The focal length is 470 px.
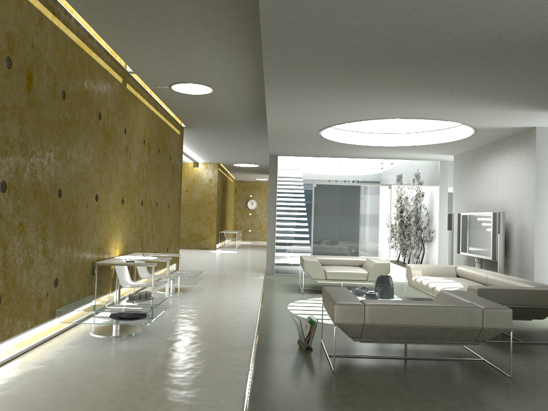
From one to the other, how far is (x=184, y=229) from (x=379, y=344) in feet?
45.3

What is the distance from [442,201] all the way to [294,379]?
8.12 meters

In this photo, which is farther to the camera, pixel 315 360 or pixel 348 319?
pixel 315 360

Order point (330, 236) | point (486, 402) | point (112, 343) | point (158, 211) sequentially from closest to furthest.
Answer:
point (486, 402), point (112, 343), point (158, 211), point (330, 236)

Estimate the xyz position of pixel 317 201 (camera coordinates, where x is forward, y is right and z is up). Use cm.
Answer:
(1077, 99, 9)

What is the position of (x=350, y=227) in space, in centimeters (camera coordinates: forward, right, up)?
(1076, 174, -50)

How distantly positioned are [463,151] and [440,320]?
6.36 metres

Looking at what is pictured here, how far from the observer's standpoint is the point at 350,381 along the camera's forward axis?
12.2 ft

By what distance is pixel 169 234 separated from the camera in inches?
390

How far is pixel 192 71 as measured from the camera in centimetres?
672

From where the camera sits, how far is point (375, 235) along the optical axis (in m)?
10.8

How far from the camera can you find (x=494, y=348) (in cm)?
487

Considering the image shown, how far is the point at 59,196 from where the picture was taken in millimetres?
4830

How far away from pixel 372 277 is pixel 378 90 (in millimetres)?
3791

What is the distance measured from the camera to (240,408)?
3134 millimetres

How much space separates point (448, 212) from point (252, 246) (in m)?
11.3

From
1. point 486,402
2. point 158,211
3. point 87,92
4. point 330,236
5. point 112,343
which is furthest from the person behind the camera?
point 330,236

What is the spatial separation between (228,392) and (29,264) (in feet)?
7.18

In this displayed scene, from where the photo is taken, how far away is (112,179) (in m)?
6.34

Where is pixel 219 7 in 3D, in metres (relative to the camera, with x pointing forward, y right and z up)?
(4.62, -0.53, 1.93)

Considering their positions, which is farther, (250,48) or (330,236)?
(330,236)

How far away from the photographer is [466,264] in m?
9.17

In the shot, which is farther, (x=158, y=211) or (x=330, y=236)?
(x=330, y=236)
